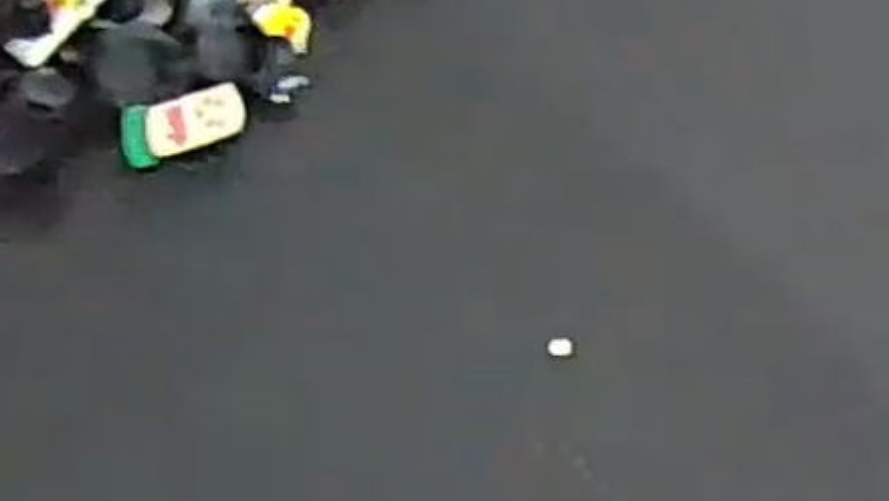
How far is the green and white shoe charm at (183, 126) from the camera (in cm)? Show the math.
Edge pixels: (120, 142), (247, 111)
Real size ~ 3.0 cm
Size in the image = sqrt((247 - 120)**2 + (142 - 111)**2) = 131 px
Focal length ~ 1290 px
Depth = focal length * real size / size in the image = 1290 * 3.0 / 131 = 29.5 cm
